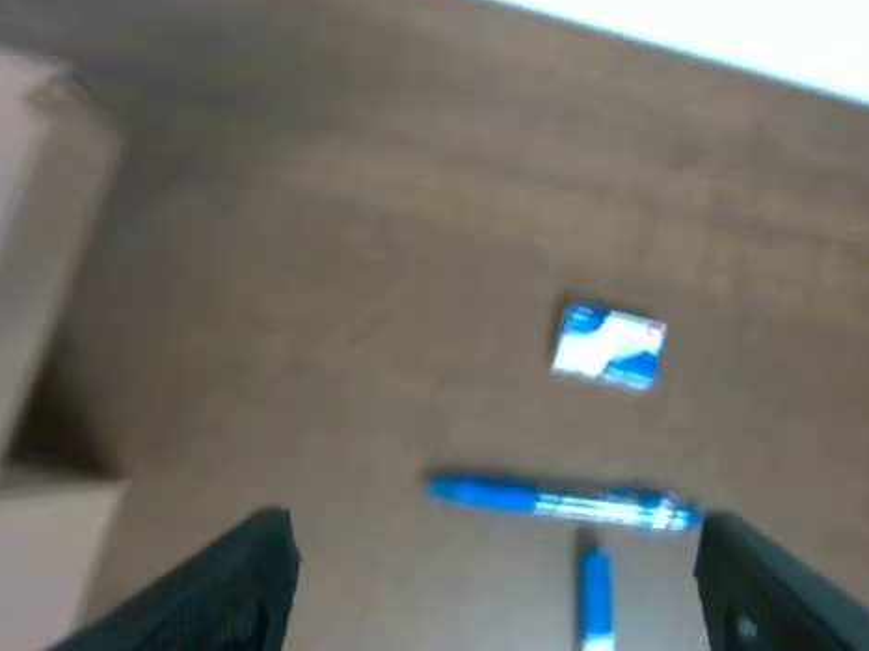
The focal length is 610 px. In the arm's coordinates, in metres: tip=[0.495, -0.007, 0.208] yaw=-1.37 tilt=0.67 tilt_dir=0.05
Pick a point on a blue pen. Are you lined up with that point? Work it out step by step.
Blue pen: at (561, 503)
Spot straight below the gripper: (449, 481)
Offset right in the picture ~ 0.055 m
Offset up in the picture ~ -0.010 m
Picture right, in the arm's axes = (cos(yaw), sin(yaw)) = (cos(-1.37), sin(-1.37)) = (0.199, -0.980)
Picture up, in the arm's axes = (-sin(yaw), cos(yaw)) = (0.980, 0.199)
Move = offset right * picture right + offset up * picture up = 0.055 * (0.199, -0.980) + (-0.010) * (0.980, 0.199) = (0.001, -0.056) m
Goal = tip + move = (0.495, -0.007) + (0.001, -0.056) = (0.496, -0.063) m
Length of the move = sqrt(0.001**2 + (-0.056)**2) = 0.056 m
Lined up (within 0.02 m)? 0.056 >= 0.02, so no
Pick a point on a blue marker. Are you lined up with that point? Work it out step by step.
Blue marker: at (596, 596)
Spot straight below the gripper: (449, 481)
Offset right in the picture ~ 0.072 m
Offset up in the picture ~ -0.053 m
Picture right, in the arm's axes = (cos(yaw), sin(yaw)) = (cos(-1.37), sin(-1.37)) = (0.199, -0.980)
Picture up, in the arm's axes = (-sin(yaw), cos(yaw)) = (0.980, 0.199)
Move = offset right * picture right + offset up * picture up = 0.072 * (0.199, -0.980) + (-0.053) * (0.980, 0.199) = (-0.038, -0.081) m
Goal = tip + move = (0.495, -0.007) + (-0.038, -0.081) = (0.457, -0.088) m
Length of the move = sqrt((-0.038)**2 + (-0.081)**2) = 0.089 m
Lined up (within 0.02 m)? 0.089 >= 0.02, so no
